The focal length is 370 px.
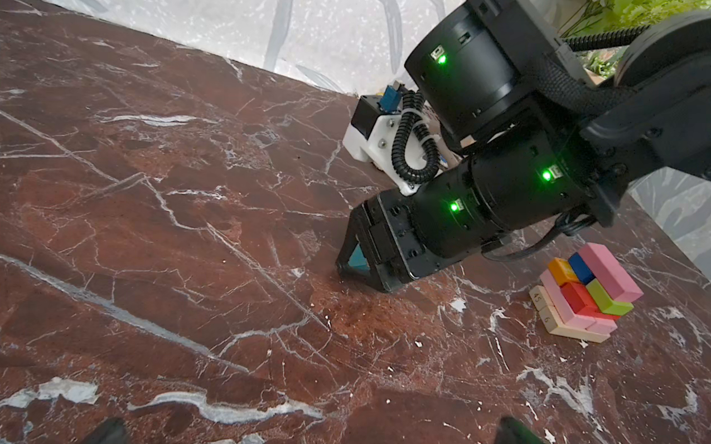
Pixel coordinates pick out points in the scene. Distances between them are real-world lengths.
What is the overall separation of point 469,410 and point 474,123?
0.728 ft

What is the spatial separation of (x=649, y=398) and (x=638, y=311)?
0.461ft

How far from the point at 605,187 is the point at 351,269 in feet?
0.632

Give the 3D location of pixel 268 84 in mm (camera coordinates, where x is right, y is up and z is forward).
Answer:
(-131, 189, 544)

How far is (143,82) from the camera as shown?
0.427 meters

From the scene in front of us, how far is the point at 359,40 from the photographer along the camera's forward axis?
0.612 meters

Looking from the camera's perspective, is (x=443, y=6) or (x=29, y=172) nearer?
(x=29, y=172)

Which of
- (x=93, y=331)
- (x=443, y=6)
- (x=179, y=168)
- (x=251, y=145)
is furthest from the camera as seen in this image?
(x=443, y=6)

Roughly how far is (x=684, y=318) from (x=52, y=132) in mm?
811

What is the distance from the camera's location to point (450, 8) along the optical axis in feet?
2.004

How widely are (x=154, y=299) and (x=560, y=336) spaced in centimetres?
41.3

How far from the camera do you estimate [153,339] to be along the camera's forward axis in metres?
0.246

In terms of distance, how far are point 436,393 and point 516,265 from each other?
23.6 cm

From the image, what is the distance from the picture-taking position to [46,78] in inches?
14.27

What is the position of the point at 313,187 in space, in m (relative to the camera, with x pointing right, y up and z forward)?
(-0.051, 0.037, 0.429)

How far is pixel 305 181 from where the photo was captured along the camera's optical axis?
0.430 m

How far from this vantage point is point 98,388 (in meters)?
0.214

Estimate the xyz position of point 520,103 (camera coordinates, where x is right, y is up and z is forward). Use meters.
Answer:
(0.088, 0.061, 0.219)

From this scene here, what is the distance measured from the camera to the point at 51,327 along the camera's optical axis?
0.222 m

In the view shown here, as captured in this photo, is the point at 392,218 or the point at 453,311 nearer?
the point at 392,218

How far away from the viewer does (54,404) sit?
199 mm

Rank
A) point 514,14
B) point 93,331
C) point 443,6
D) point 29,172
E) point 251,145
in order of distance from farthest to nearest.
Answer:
point 443,6 → point 251,145 → point 29,172 → point 93,331 → point 514,14

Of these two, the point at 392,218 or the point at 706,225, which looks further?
the point at 706,225
